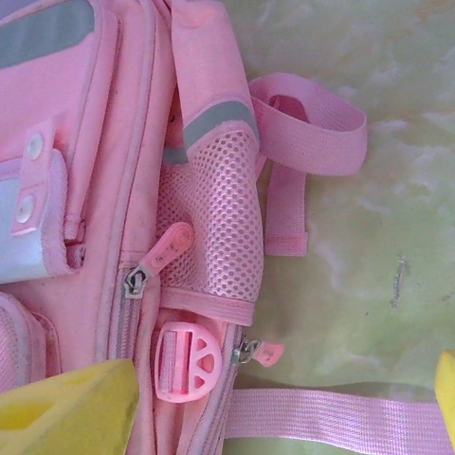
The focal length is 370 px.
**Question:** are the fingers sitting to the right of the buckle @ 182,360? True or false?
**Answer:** True.

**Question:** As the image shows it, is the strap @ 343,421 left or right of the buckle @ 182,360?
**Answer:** Right.

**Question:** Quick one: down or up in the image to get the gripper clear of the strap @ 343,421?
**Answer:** Up.

